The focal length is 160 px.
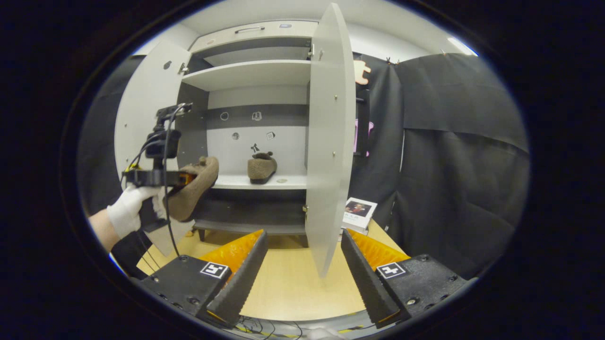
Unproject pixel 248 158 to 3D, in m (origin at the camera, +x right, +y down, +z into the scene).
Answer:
(-0.272, -0.081, 0.707)

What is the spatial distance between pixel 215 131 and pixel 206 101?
0.630ft

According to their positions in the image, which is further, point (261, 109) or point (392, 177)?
point (392, 177)

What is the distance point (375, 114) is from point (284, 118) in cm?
69.4

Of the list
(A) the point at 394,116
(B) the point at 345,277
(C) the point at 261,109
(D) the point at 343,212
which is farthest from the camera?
(A) the point at 394,116

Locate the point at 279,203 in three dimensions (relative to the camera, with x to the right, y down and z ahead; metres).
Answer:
(-0.118, 0.165, 0.713)

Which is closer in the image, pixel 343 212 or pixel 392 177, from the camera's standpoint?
pixel 343 212

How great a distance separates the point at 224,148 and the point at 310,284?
75.8 centimetres

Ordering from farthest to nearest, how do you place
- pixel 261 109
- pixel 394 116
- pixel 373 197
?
pixel 373 197, pixel 394 116, pixel 261 109

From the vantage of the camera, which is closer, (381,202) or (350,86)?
(350,86)

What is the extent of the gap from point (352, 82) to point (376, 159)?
97.8 cm

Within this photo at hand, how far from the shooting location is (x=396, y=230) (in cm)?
104.3

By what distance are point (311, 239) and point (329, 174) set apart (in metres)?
0.275

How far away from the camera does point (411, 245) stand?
2.677 ft

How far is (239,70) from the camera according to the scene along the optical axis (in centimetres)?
38.2

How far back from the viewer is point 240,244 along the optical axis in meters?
0.109

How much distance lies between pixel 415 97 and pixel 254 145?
117.3 centimetres

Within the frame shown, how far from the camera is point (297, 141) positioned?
2.333ft

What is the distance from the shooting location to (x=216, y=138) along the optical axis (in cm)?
64.2

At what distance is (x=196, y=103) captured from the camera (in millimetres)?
469

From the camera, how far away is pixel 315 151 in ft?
1.215

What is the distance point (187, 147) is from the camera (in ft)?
1.545

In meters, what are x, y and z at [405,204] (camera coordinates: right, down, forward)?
(0.810, 0.284, 0.975)
